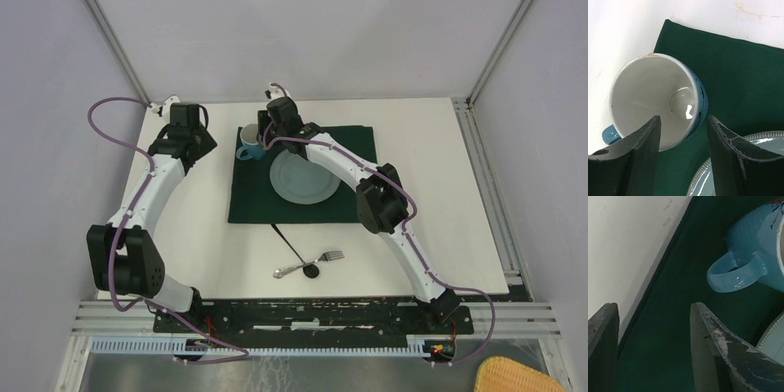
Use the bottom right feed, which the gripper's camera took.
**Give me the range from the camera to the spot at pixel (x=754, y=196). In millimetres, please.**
353 millimetres

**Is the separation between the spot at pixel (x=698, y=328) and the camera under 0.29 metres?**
yes

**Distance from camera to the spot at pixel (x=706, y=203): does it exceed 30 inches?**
no

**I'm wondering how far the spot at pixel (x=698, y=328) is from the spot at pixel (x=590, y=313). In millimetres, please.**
212 millimetres

